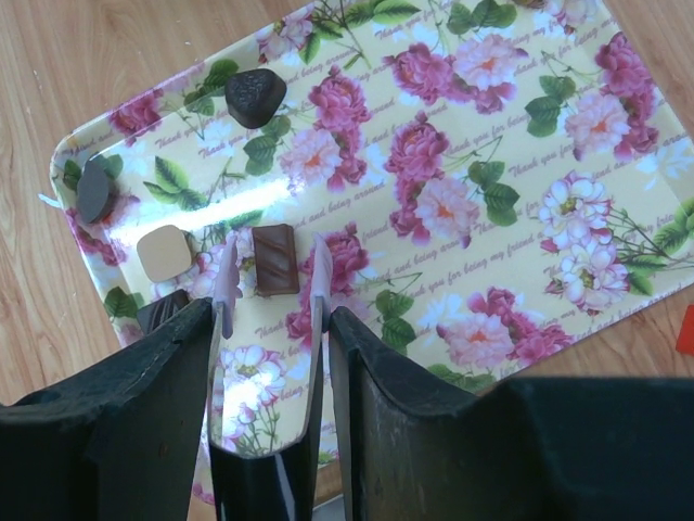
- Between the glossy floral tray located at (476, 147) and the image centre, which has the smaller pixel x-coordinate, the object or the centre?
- the centre
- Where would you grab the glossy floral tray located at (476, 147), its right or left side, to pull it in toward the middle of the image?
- left
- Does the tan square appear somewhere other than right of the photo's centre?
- yes
